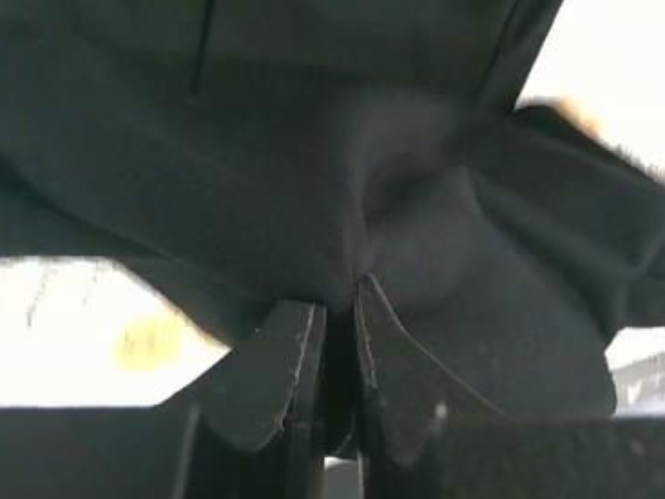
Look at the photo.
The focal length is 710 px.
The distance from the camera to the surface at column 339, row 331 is 13 cm.
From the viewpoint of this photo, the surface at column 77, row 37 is 25 cm away.
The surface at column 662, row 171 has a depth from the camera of 57 cm.
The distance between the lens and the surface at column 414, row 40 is 33 cm.
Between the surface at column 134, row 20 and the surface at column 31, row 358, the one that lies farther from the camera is the surface at column 31, row 358.
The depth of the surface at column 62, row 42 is 24 cm.
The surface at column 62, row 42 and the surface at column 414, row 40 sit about 16 cm from each other.
